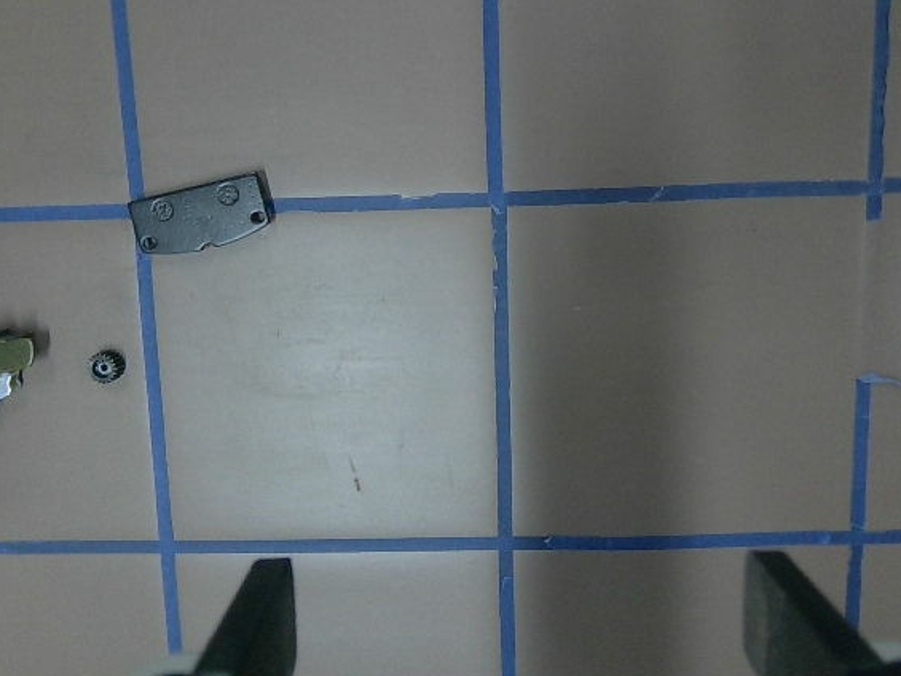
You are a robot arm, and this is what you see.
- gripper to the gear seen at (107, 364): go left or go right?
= left
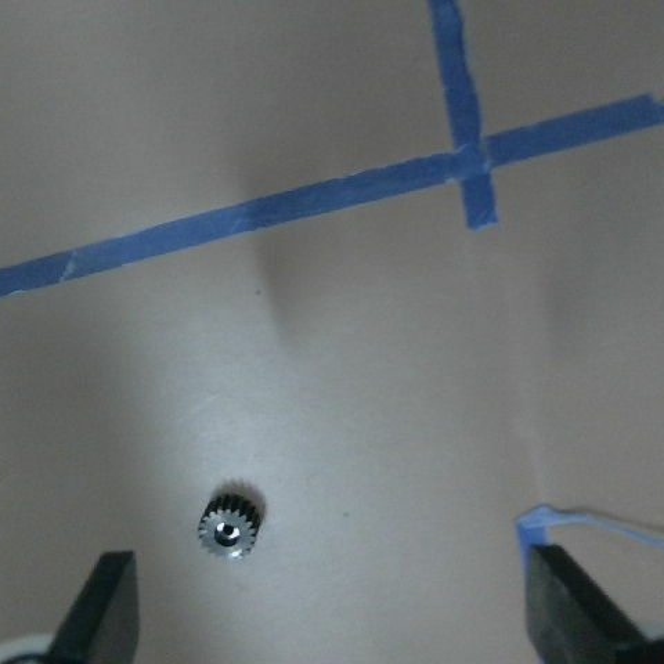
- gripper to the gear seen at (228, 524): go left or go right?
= left
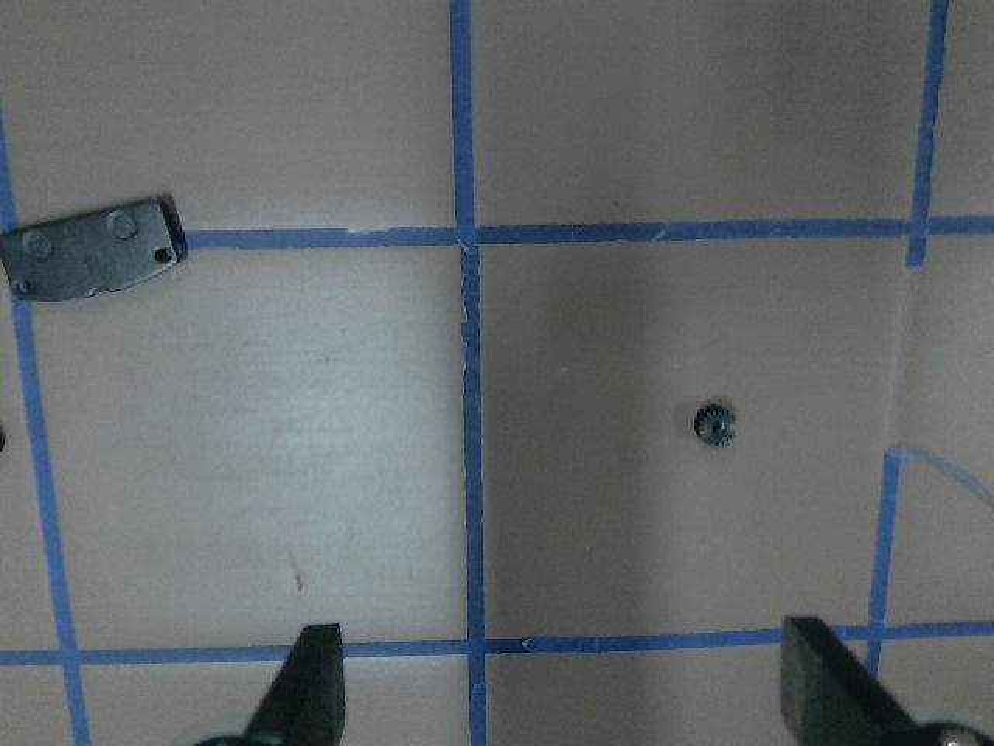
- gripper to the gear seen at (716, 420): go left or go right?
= right
